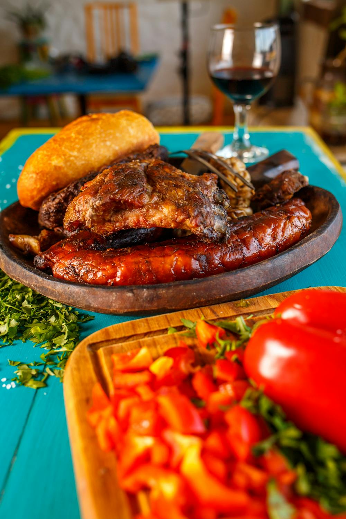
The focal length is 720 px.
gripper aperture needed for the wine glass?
76 mm
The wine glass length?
155 mm
